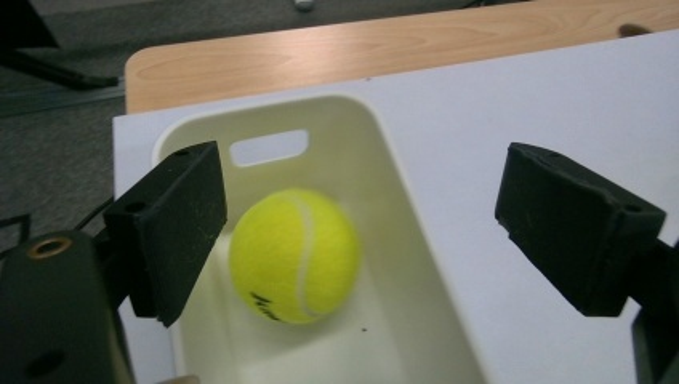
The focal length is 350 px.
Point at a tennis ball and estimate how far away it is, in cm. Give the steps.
Position in the image: (293, 248)
Edge pixels: (294, 189), (294, 322)
Size in the image = 322 - 189 = 133 px
Real size: about 6.4 cm
Depth = focal length * real size / size in the image = 350 * 6.4 / 133 = 16.8 cm
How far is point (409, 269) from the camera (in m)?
0.15
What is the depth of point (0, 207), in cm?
93.0
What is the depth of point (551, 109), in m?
0.31
